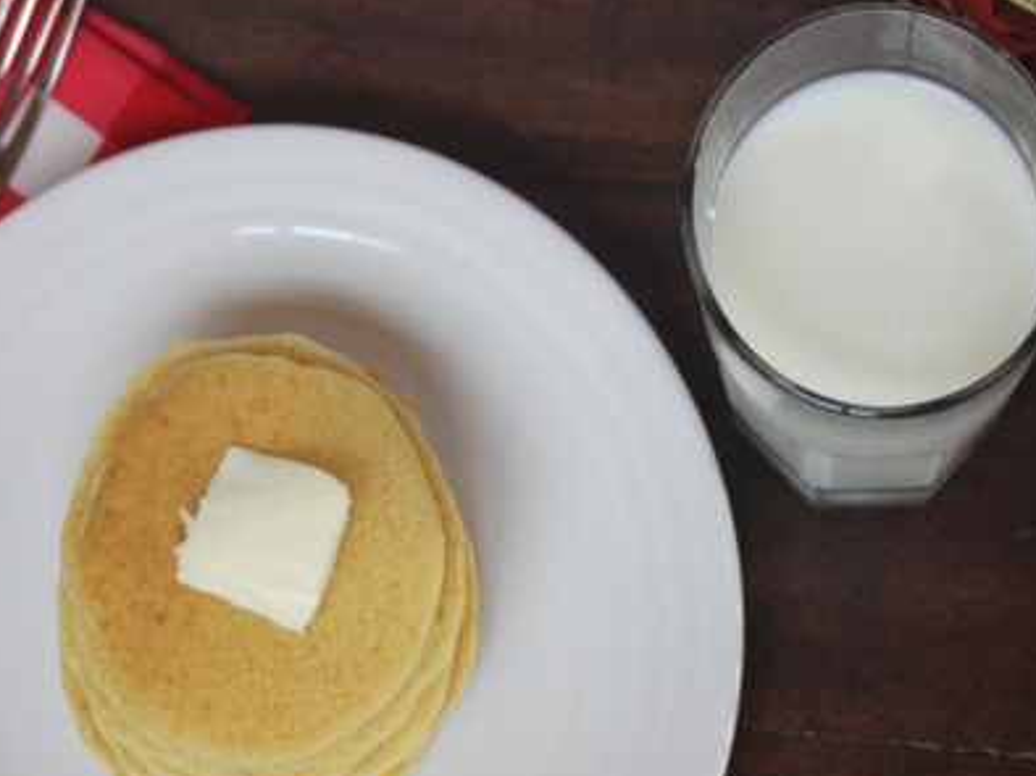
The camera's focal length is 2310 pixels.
Q: Depth reading at the pancake at (243,669) (centimetres)?
A: About 49.9 centimeters.
Q: Tell me how far it is between the glass of milk at (879,243) and the glass rim at (774,372). Measure in centimetres.
A: About 4.1 centimeters.
Q: Estimate the camera's range to the pat of butter at (266,537). Measure in centimetres.
A: About 48.4 centimeters.
Q: Judging by the image, how wide do you think the pat of butter at (266,537) is (centimetres)?
A: About 3.2 centimeters.
Q: Let me know the depth of the glass rim at (774,372). Measure in centimetres.
A: About 46.9 centimeters.
